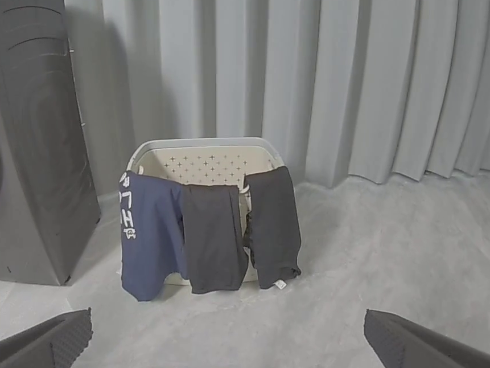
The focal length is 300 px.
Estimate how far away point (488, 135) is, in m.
1.221
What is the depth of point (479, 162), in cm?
128.0
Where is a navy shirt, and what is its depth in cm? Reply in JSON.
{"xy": [153, 236], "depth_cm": 65.8}
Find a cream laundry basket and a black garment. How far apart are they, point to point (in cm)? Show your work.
Cream laundry basket: at (187, 160), depth ≈ 90.2 cm
Black garment: at (274, 239), depth ≈ 68.5 cm
Offset across the image ≈ 29.6 cm
Depth offset = 90.2 - 68.5 = 21.7 cm
Straight-line distance = sqrt(offset across the image^2 + depth offset^2) = sqrt(29.6^2 + 21.7^2) = 36.7 cm
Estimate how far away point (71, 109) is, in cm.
87.3
